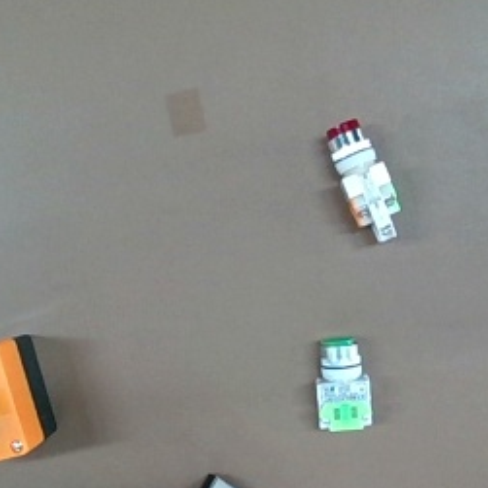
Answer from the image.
**Within the frame, could more equal-width items be lined up side by side to the right of the green-tipped switch than to its left?**
no

**Poking the green-tipped switch so it moves away from the image's vertical centre line: left or right side?**
left

